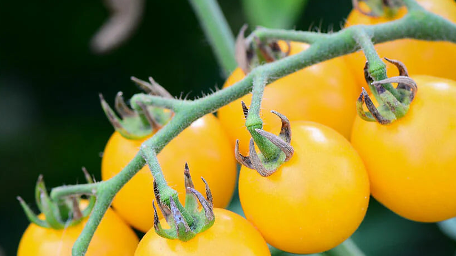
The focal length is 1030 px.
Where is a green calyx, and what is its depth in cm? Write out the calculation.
Location: (57, 208)
Edge pixels: (23, 209), (93, 205)
Size in pixels = √((93 - 23)² + (209 - 205)²) = 70 px
True size ≈ 1.4 cm
Distance = focal length · true size / size in pixels = 1030 · 1.4 / 70 = 20.6 cm
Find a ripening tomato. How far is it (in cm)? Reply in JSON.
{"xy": [431, 152], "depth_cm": 18.7}
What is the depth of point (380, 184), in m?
0.194
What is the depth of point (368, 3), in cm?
21.6
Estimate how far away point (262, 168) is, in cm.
18.6
